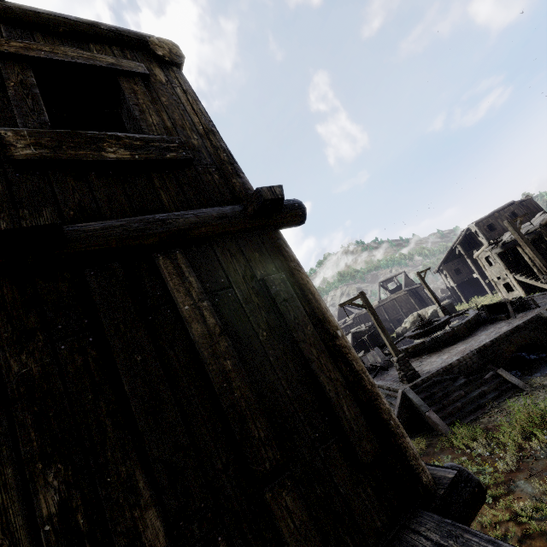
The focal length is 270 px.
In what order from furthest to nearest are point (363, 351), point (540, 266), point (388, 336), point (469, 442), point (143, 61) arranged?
point (363, 351) > point (540, 266) > point (388, 336) > point (469, 442) > point (143, 61)

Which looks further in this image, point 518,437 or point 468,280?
point 468,280

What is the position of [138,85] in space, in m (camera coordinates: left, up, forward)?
(1.42, 1.98, 2.88)

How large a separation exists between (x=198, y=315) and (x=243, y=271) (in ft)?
1.88

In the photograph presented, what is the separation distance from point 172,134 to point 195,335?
212cm

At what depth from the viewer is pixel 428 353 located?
16172 mm

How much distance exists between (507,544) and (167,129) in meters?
4.02

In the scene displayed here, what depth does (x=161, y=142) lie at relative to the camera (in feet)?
8.52

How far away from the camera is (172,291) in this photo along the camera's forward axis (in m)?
1.97

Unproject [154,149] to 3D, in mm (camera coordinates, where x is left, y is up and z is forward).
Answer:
(1095, 1134, 2512)

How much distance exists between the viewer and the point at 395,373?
620 inches

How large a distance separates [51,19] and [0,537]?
4.27 m

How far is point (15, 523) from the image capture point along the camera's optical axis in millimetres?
1231

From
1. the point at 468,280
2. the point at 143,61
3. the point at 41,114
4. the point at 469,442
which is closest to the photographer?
the point at 41,114

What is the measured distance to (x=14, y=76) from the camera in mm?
2336

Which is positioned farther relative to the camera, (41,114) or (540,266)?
(540,266)

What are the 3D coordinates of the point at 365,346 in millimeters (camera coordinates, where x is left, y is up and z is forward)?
(-11936, -9494, 35531)

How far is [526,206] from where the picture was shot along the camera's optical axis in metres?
32.8

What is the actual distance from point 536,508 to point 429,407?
538cm

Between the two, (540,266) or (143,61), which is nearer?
(143,61)

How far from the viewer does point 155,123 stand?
272cm

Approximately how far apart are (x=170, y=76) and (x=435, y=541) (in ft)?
15.8

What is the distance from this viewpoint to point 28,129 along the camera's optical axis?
2.10m
